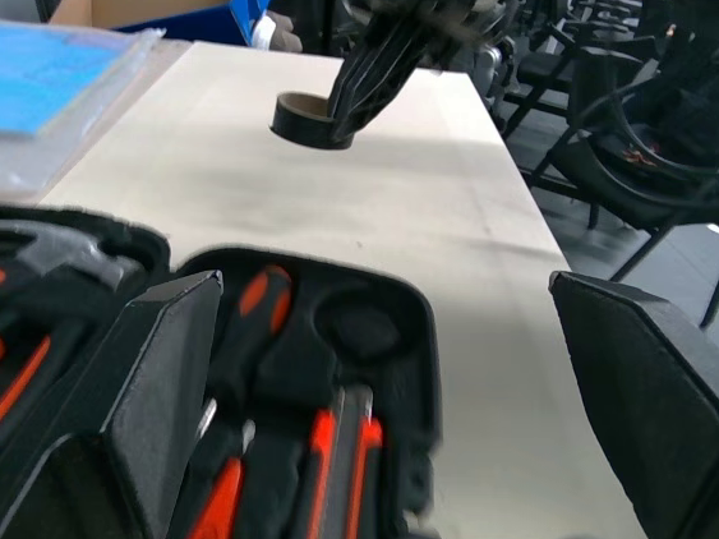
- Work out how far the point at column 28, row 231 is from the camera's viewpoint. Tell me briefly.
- Looking through the camera, the point at column 28, row 231 is about 27.4 cm away.
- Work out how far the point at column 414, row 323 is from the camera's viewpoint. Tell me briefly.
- Looking through the camera, the point at column 414, row 323 is about 26.1 cm away.
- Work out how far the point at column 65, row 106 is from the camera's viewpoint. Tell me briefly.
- Looking through the camera, the point at column 65, row 106 is about 44.9 cm away.
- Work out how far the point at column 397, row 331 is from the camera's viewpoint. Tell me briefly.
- Looking through the camera, the point at column 397, row 331 is about 26.3 cm away.
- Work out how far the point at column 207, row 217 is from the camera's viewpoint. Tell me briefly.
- Looking through the camera, the point at column 207, row 217 is about 35.0 cm away.
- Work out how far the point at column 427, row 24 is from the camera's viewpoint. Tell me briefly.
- Looking through the camera, the point at column 427, row 24 is about 26.7 cm away.
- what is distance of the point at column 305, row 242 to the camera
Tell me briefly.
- Looking through the camera, the point at column 305, row 242 is about 34.2 cm away.
